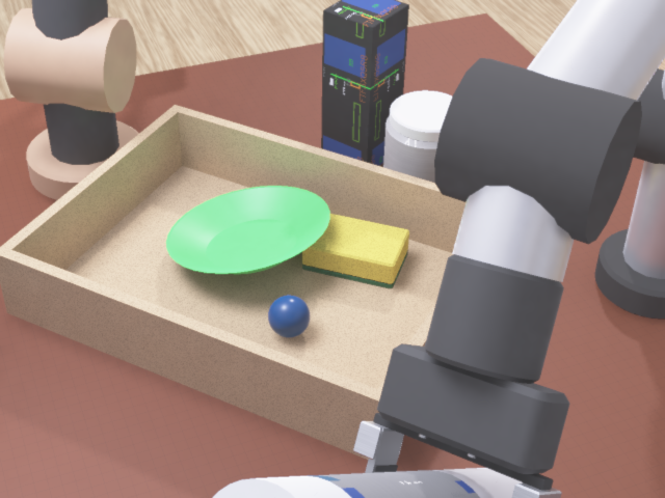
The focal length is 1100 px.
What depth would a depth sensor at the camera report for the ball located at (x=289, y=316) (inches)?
around 39.8 inches

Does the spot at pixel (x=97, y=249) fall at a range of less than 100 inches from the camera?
yep

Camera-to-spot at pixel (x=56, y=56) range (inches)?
around 43.8 inches

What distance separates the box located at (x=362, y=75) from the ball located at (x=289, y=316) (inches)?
around 12.1 inches

